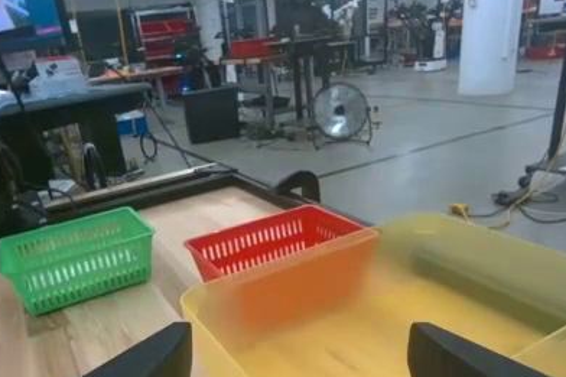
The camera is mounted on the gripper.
Give me the width of the green basket located at <74, 260>, please. Answer in a sentence.
Answer: For the green basket located at <74, 260>, the width is 13.7 cm.
What's the camera depth reading for the yellow bin? Answer in a sentence.
Answer: The yellow bin is at a depth of 35.0 cm.
how far is it the yellow bin located at <308, 373> to the green basket located at <74, 260>
Answer in a sentence.
Answer: The actual distance between the yellow bin located at <308, 373> and the green basket located at <74, 260> is close to 25.9 cm.
